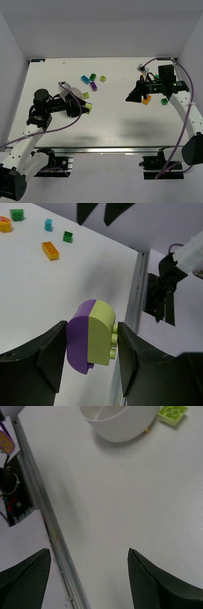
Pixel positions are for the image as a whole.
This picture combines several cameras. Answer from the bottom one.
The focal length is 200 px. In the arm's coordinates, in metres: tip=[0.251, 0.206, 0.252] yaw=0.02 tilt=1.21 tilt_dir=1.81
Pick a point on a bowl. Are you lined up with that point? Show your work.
Bowl: pixel (121, 420)
Going straight down, the gripper lands at: (162, 571)
Gap right in the image ≈ -0.032 m
Gap up in the image ≈ 0.264 m
Image right, in the arm's axes = (cos(yaw), sin(yaw)) = (cos(0.02), sin(0.02)) = (1.000, 0.020)
Image up, in the arm's axes = (-sin(yaw), cos(yaw)) = (-0.020, 1.000)
Move = gap right × image right + gap up × image up = -0.032 × (1.000, 0.020) + 0.264 × (-0.020, 1.000) = (-0.037, 0.263) m
Goal = tip + move = (0.251, 0.206) + (-0.037, 0.263) = (0.214, 0.469) m
Distance to move = √((-0.037)² + 0.263²) = 0.266 m
Lined up (within 0.02 m)? 0.266 ≥ 0.02, so no
